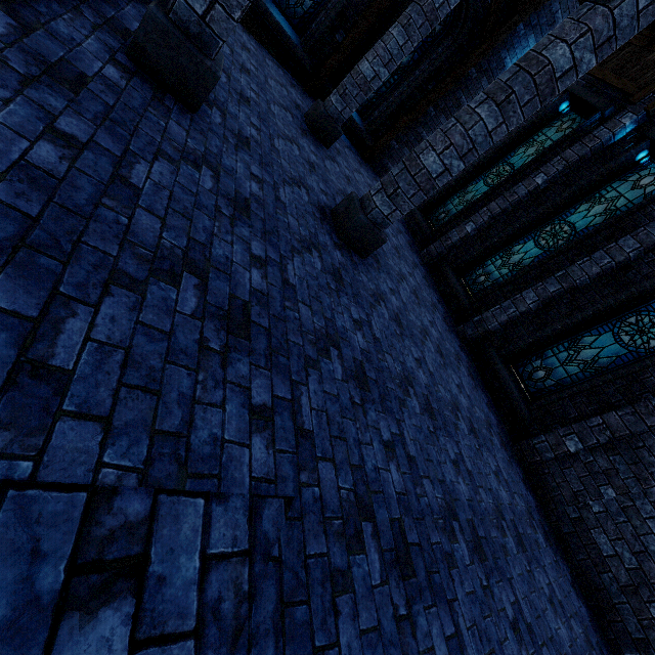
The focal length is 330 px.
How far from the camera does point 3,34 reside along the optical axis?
82.7 inches

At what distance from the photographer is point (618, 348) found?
21.2ft

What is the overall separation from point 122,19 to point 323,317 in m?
3.75

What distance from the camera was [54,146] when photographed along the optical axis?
6.41ft

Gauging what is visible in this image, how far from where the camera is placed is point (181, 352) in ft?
6.19

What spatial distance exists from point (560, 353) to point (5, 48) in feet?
29.5

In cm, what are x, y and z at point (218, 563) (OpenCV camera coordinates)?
(-50, 108, 150)

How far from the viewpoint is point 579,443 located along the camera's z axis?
5914 mm

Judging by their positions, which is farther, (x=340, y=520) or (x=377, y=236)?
(x=377, y=236)

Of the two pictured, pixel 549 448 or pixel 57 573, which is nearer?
pixel 57 573

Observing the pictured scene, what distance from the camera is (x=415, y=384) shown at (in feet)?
14.3

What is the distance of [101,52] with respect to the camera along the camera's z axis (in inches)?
111

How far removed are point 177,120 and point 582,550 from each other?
837 cm

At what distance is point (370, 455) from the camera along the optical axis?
9.10ft

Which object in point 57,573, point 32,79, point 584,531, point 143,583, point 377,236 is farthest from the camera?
point 584,531

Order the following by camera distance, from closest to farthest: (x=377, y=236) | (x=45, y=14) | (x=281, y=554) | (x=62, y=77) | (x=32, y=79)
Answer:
(x=281, y=554) → (x=32, y=79) → (x=62, y=77) → (x=45, y=14) → (x=377, y=236)

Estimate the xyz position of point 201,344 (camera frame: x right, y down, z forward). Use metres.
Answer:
(-0.78, 0.10, 2.02)

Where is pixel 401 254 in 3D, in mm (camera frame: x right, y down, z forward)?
(1857, -1831, 8195)

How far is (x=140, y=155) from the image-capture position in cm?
252

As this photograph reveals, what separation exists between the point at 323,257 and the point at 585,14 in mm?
3871

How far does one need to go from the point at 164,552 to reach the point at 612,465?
7.09 metres

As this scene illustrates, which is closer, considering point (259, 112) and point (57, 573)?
point (57, 573)

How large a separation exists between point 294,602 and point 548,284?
7.99m
